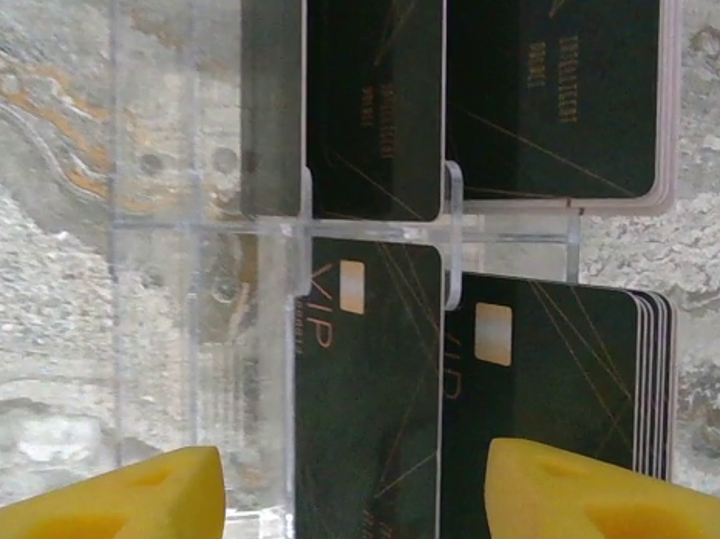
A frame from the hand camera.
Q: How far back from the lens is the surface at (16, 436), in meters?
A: 0.189
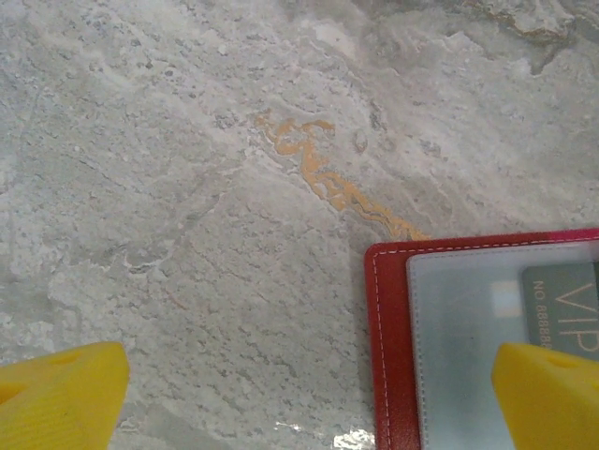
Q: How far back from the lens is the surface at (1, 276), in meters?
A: 0.132
